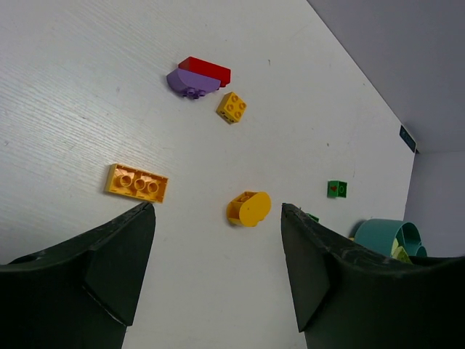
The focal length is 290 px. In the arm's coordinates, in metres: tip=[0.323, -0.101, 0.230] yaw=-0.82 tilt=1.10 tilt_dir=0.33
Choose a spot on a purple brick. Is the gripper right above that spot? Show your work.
Purple brick: at (189, 83)
Spot straight below the gripper: (102, 201)
Offset right in the picture ~ 0.088 m
Offset up in the picture ~ 0.145 m
Picture right, in the arm's axes = (cos(yaw), sin(yaw)) = (cos(-0.82), sin(-0.82)) = (0.682, -0.731)
Picture up, in the arm's axes = (-sin(yaw), cos(yaw)) = (0.731, 0.682)
Move = offset right * picture right + offset up * picture up = 0.088 * (0.682, -0.731) + 0.145 * (0.731, 0.682) = (0.166, 0.035) m
Goal = tip + move = (0.323, -0.101) + (0.166, 0.035) = (0.489, -0.066) m
Length of the move = sqrt(0.166**2 + 0.035**2) = 0.170 m
Lined up (within 0.02 m)? 0.170 >= 0.02, so no
